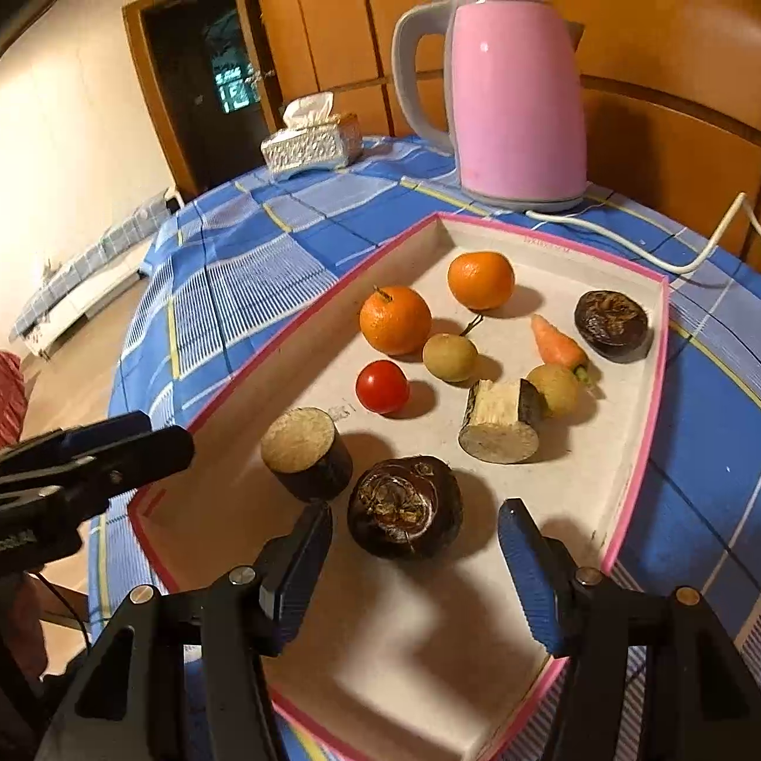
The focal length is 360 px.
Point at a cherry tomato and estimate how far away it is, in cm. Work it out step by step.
Position in the image: (383, 387)
Edges: (363, 369), (401, 406)
Span in pixels = sqrt((401 - 363)^2 + (406 - 369)^2) = 53 px
Actual span: about 2.5 cm
Depth = focal length * actual span / span in pixels = 360 * 2.5 / 53 = 17.0 cm
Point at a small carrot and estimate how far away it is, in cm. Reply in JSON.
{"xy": [557, 343], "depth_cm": 17.6}
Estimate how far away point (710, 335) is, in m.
0.195
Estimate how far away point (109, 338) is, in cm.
116.6
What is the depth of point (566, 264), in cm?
22.9
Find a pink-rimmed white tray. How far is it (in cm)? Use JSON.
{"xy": [639, 469], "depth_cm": 12.0}
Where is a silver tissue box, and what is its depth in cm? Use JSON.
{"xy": [312, 141], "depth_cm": 50.2}
